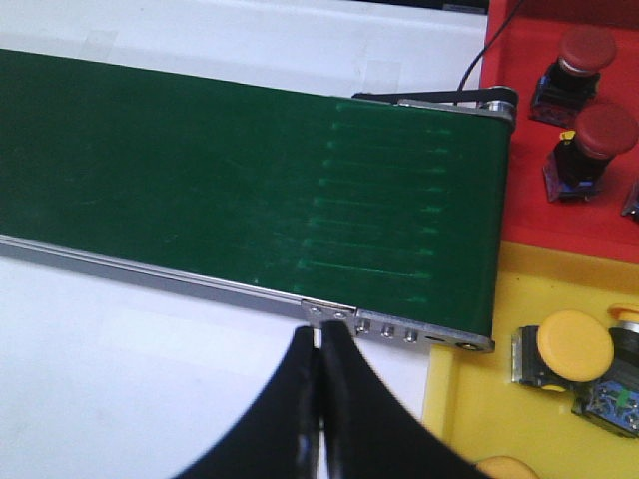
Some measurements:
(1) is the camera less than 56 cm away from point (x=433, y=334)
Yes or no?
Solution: yes
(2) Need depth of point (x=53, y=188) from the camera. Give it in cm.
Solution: roughly 34.1 cm
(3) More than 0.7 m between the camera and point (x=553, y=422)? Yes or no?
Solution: no
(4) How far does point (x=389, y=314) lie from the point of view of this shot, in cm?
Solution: roughly 28.5 cm
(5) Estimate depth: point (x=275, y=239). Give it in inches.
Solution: roughly 12.2 in
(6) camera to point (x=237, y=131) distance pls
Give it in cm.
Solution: roughly 34.5 cm
